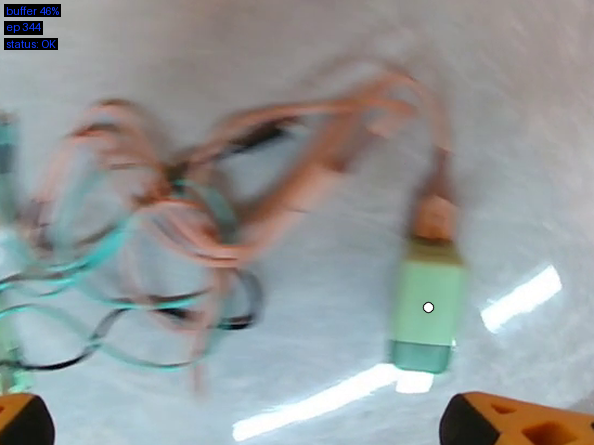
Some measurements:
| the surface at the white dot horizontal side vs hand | right |
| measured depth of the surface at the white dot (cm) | 16 |
